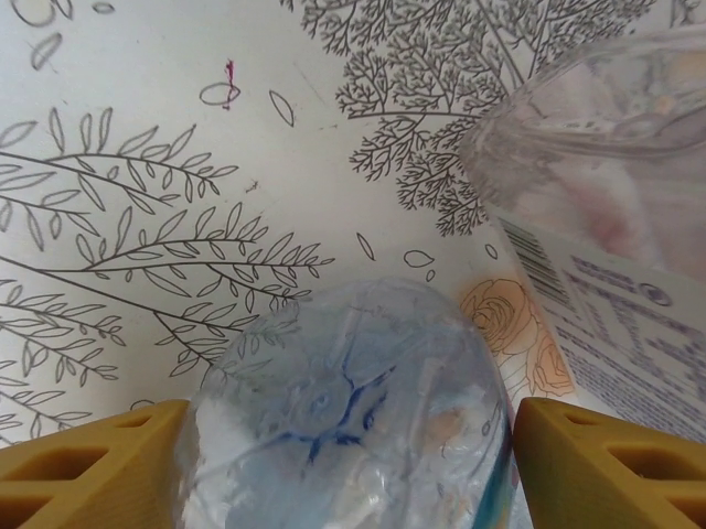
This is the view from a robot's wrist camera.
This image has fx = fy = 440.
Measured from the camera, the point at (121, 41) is 0.07m away.
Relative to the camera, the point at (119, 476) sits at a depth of 0.06m.
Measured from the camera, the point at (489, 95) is 0.10m away.
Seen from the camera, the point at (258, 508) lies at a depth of 0.07m.
